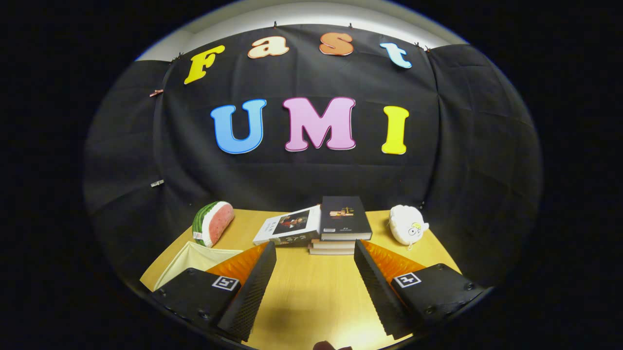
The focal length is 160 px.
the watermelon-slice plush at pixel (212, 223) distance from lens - 52.4 cm
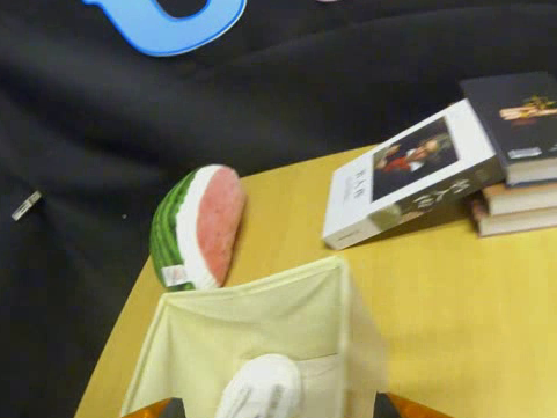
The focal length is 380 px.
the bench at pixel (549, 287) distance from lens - 34.6 cm
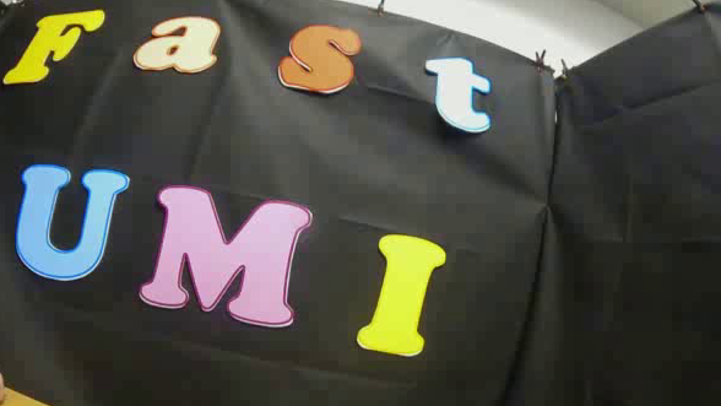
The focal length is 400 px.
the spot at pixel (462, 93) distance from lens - 107.5 cm
